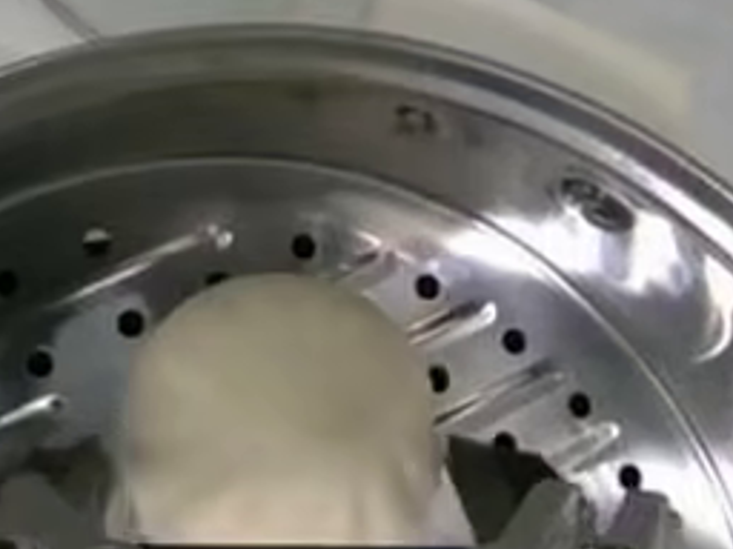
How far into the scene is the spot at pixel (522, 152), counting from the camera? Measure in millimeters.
Roughly 209 millimeters from the viewpoint.
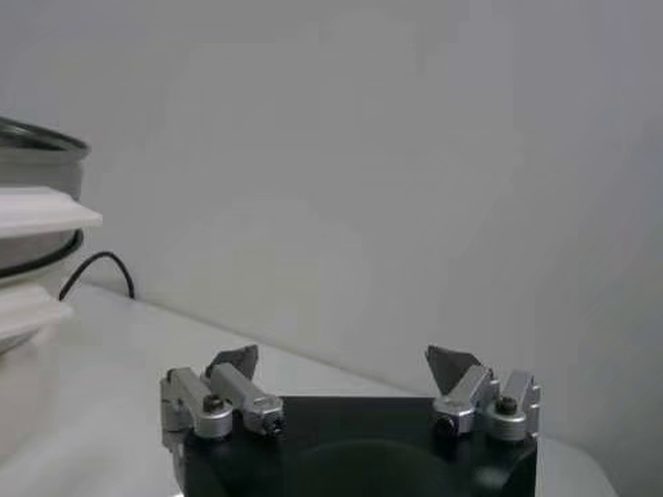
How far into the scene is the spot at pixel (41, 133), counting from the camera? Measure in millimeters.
Roughly 390 millimeters from the viewpoint.
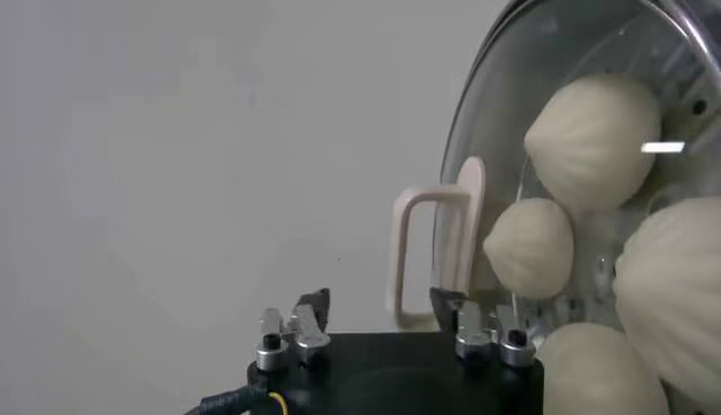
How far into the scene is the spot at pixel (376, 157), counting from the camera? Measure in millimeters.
Roughly 533 millimeters from the viewpoint.
